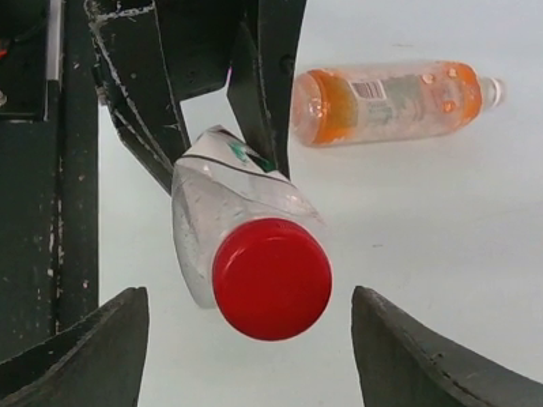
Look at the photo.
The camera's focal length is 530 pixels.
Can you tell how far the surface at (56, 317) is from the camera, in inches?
~14.9 inches.

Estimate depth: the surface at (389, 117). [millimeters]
~475 millimeters.

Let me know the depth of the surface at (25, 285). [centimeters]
~38.0 centimeters.

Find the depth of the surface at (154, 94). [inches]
~8.1 inches.

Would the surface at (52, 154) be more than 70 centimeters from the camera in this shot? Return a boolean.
False

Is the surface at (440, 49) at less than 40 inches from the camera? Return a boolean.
True

